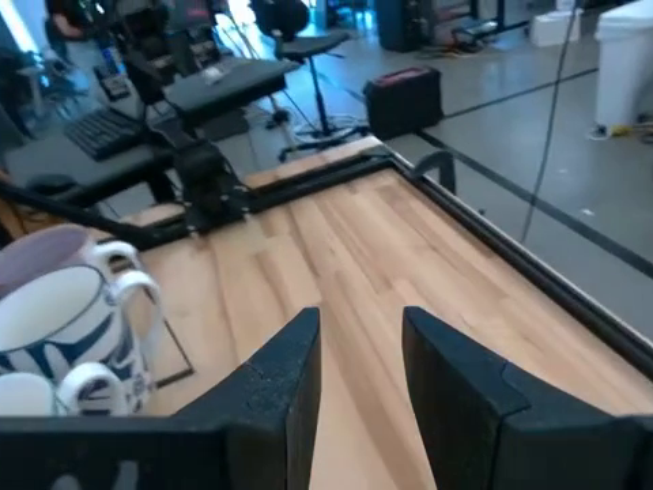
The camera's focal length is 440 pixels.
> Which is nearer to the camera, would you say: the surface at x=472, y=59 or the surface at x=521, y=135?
The surface at x=521, y=135 is nearer the lens.
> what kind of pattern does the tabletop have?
light wood grain in strips
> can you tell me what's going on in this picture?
a gripper is held over a mostly bare table with some mugs at the left edge, in a room with a stool and various equipment behind it.
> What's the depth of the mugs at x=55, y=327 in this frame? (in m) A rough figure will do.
Maybe 0.3 m.
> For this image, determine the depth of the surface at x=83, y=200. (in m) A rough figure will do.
Roughly 1.0 m.
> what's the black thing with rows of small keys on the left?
it's a computer keyboard.
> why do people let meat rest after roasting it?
resting helps the meat hold on to its juices when you slice it.
